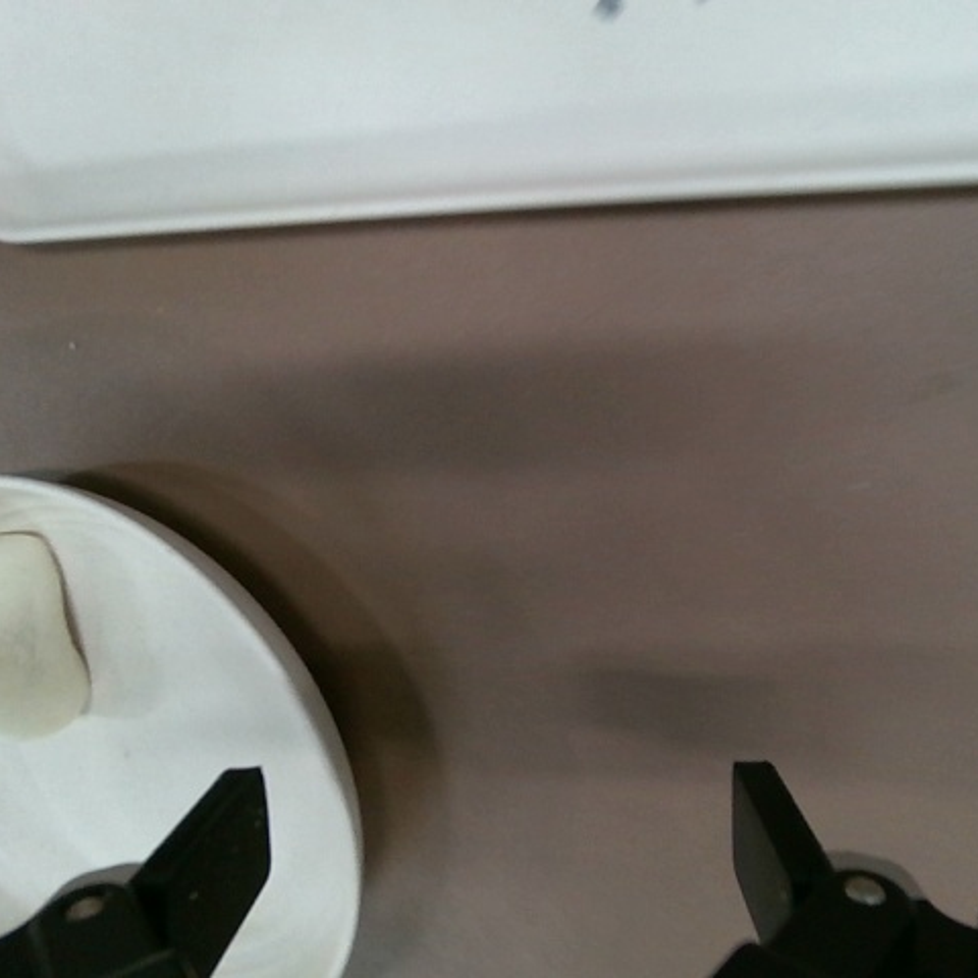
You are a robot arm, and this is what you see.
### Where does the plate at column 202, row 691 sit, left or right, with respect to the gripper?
left

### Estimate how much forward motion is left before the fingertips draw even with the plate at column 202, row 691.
~72 mm

